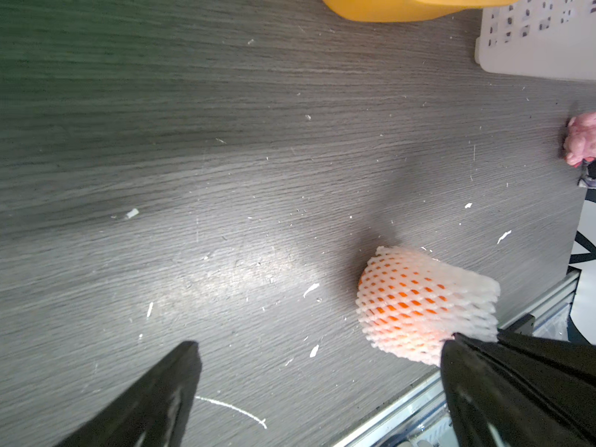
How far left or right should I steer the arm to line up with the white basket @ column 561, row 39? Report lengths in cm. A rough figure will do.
Right 17 cm

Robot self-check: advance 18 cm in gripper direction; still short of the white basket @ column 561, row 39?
No

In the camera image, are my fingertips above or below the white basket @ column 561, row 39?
Below

